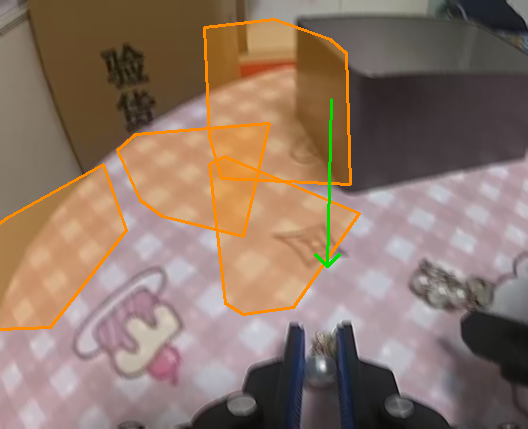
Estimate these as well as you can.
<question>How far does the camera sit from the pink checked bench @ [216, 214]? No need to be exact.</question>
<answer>Approximately 186 millimetres.</answer>
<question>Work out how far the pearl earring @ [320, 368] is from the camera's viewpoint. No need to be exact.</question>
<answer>Approximately 119 millimetres.</answer>
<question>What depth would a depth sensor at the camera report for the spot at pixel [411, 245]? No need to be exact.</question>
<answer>Approximately 162 millimetres.</answer>
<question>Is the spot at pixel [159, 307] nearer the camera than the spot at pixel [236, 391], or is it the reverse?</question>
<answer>The spot at pixel [236, 391].</answer>
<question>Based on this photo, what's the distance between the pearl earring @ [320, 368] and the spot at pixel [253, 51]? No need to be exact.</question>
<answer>Approximately 1199 millimetres.</answer>
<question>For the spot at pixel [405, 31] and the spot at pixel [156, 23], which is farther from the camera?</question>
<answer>The spot at pixel [156, 23].</answer>
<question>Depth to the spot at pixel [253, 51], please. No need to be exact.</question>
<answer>Approximately 1153 millimetres.</answer>
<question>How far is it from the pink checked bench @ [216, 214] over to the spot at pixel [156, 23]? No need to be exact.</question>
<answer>Approximately 676 millimetres.</answer>
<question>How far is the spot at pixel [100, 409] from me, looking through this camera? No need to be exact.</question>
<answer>Approximately 120 millimetres.</answer>
